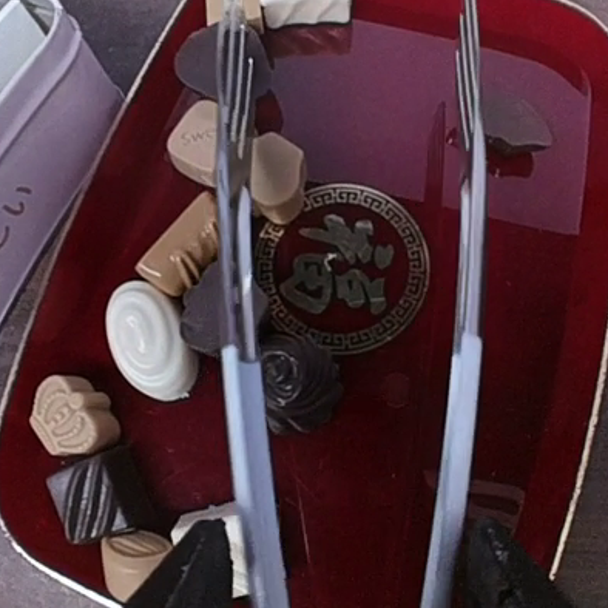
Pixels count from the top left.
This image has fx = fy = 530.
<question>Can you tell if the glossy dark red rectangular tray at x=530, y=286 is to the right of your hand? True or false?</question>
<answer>True</answer>
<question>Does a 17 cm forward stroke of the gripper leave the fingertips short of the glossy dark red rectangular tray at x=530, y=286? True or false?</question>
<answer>False</answer>
